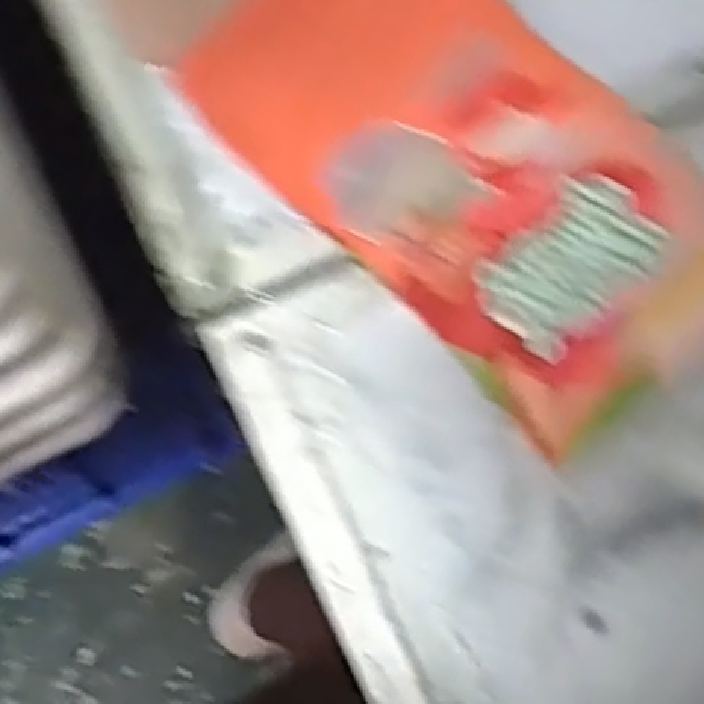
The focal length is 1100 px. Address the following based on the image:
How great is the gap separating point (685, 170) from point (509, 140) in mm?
94

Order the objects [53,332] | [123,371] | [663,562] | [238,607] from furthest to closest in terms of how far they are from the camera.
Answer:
[238,607]
[123,371]
[53,332]
[663,562]

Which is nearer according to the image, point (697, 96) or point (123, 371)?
point (697, 96)

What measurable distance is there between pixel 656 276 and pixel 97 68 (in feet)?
1.08

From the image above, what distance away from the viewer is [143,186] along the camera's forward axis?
61.5 cm

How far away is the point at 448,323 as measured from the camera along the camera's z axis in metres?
0.56

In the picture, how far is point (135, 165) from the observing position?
0.61 m

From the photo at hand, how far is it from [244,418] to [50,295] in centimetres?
11.9

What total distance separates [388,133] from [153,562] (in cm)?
75.3

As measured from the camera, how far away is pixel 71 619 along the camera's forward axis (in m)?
1.18

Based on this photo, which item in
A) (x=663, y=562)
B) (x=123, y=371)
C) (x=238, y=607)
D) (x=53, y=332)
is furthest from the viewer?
(x=238, y=607)

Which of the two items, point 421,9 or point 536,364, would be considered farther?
point 421,9

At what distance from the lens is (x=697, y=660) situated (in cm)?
52.9

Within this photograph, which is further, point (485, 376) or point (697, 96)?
point (697, 96)

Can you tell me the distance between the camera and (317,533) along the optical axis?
1.797 feet

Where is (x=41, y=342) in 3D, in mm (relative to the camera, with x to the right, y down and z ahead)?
(-168, -5, 595)

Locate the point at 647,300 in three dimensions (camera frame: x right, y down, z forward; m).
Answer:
(0.151, -0.026, 0.565)

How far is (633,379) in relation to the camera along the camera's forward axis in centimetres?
55.7

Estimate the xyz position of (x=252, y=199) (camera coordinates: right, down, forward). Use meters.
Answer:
(-0.055, -0.084, 0.605)

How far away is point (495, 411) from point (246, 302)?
145 millimetres

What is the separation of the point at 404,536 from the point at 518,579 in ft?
0.20

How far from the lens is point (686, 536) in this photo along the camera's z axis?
1.785 feet

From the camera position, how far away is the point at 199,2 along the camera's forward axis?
0.61 m
